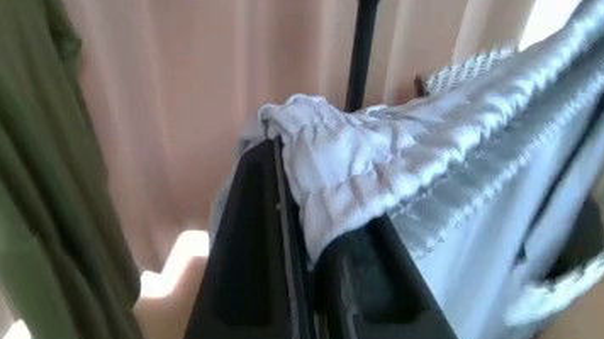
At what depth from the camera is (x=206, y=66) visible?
2.821 feet

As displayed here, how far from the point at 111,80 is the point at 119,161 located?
15.0 centimetres

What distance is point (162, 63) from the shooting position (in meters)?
0.81

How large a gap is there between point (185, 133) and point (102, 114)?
15.3 cm

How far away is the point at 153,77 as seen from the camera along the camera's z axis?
0.82 m

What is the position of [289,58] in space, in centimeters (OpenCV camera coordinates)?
(-2.4, -18.8, 94.1)

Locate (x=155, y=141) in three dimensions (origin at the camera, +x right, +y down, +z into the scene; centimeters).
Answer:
(-24.0, -4.7, 89.5)

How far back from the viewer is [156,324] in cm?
107.5

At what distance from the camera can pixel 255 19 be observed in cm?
85.4

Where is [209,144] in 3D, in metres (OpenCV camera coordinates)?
(-0.162, -0.044, 0.962)

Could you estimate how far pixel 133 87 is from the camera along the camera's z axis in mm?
809

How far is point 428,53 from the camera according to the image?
115.9cm

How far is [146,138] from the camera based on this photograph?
88.2cm

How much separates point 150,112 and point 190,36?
136 mm

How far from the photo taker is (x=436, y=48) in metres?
1.17
